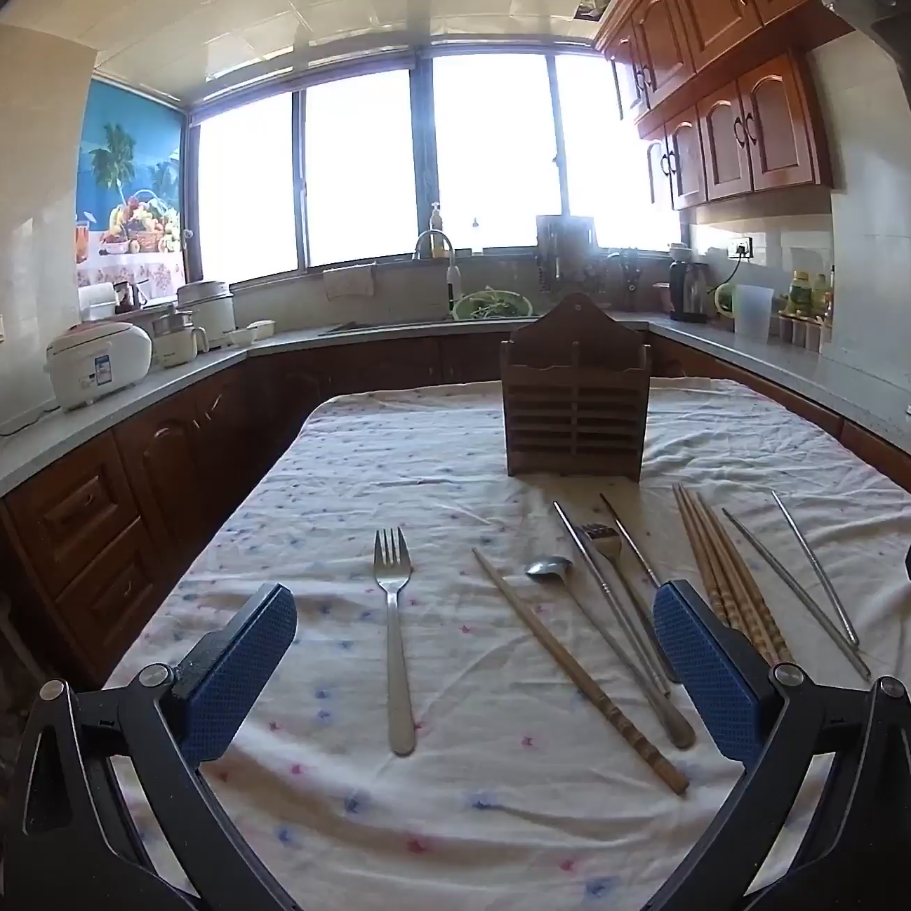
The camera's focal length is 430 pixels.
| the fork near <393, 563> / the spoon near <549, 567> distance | 118 mm. |
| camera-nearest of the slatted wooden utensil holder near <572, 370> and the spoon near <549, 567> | The spoon. |
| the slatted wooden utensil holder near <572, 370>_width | 144 mm. |
